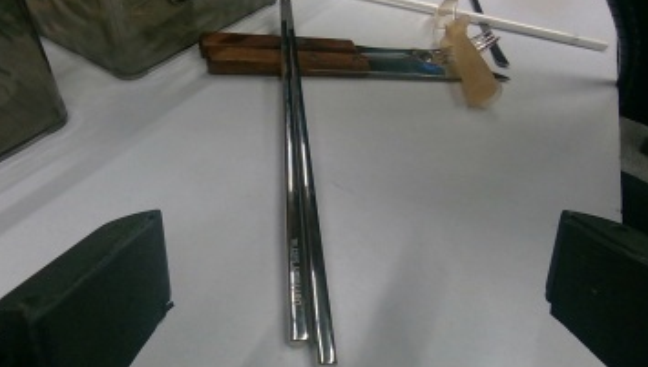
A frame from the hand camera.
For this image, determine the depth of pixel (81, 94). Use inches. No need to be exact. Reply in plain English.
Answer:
From the viewpoint of this photo, pixel (81, 94) is 8 in away.
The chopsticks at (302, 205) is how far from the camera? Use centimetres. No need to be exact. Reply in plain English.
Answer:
In camera coordinates, the chopsticks at (302, 205) has a depth of 17 cm.
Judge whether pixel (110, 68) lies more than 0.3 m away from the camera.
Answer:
Nope
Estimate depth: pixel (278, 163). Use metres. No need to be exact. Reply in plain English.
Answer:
The distance between the lens and pixel (278, 163) is 0.19 m.
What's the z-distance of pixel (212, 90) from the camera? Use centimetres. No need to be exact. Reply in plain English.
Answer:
Along the camera's viewing axis, pixel (212, 90) is 22 cm out.
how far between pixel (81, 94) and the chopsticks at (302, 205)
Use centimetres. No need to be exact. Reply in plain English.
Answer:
The vector from pixel (81, 94) to the chopsticks at (302, 205) has a length of 13 cm.
